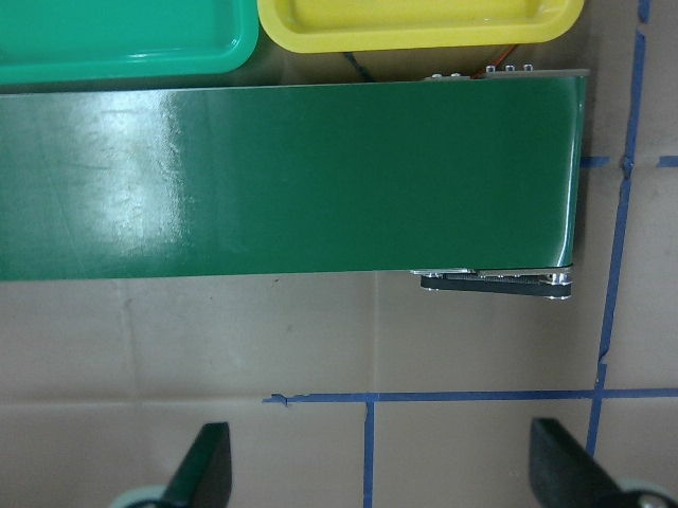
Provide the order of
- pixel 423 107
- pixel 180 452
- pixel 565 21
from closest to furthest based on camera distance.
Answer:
pixel 423 107 → pixel 565 21 → pixel 180 452

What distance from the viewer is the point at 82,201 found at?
1.281ft

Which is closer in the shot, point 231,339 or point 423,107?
point 423,107

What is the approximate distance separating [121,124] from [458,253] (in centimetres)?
28.1

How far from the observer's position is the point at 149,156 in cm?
38.1

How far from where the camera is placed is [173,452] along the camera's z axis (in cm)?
53.2

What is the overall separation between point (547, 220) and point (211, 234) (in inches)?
10.58

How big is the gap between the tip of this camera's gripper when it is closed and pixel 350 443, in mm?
397

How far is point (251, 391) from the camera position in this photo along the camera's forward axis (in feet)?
1.685

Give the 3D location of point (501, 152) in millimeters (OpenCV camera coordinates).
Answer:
(124, -78, 380)

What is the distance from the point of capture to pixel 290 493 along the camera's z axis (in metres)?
0.545

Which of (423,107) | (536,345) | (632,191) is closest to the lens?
(423,107)

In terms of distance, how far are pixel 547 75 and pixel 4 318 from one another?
543mm

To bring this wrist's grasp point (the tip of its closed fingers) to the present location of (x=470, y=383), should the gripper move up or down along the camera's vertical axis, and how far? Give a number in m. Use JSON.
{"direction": "down", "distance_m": 0.077}

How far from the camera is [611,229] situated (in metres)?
0.469

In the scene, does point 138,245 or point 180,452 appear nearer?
point 138,245

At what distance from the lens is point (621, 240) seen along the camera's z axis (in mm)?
472

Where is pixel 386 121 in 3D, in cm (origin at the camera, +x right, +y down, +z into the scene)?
(3.4, -10.1, 37.4)

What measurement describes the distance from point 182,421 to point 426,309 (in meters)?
0.283

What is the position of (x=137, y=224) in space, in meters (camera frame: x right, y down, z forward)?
(-0.164, -0.023, 0.395)

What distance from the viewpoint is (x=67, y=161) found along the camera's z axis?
382 millimetres

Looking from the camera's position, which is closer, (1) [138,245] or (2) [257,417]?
(1) [138,245]

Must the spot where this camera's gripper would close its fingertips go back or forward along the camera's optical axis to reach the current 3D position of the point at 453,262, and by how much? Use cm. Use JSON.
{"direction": "forward", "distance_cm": 24.1}

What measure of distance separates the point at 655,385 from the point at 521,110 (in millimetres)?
342

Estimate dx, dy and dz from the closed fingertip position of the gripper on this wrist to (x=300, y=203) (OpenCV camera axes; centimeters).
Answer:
(-4.4, -9.8, 23.0)

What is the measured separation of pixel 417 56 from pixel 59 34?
1.018 ft

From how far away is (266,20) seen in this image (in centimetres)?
39.4
